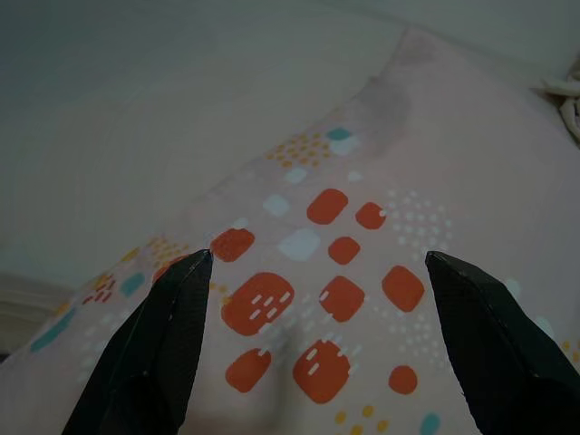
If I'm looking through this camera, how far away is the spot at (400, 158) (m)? Roughly 0.335 meters
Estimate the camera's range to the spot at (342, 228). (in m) Roughly 0.286 meters
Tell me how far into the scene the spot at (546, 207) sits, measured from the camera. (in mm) Roughly 348 millimeters
